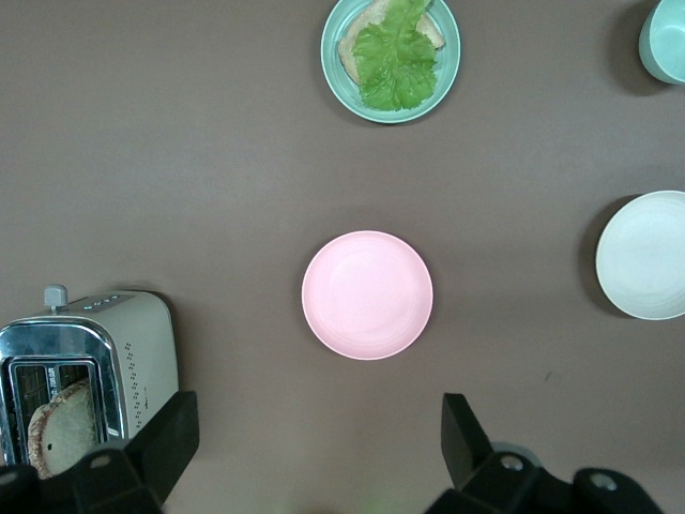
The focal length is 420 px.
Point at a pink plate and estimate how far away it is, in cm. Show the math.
Location: (367, 288)
Opposite edges: (302, 295), (431, 295)
Size in pixels = 431 - 302 = 129 px
Real size ≈ 20.1 cm
Depth = focal length · real size / size in pixels = 420 · 20.1 / 129 = 65.4 cm
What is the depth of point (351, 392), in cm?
68.9
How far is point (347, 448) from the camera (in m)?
0.70
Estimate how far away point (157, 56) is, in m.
0.61
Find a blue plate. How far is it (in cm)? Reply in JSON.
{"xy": [445, 56], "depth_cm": 59.9}
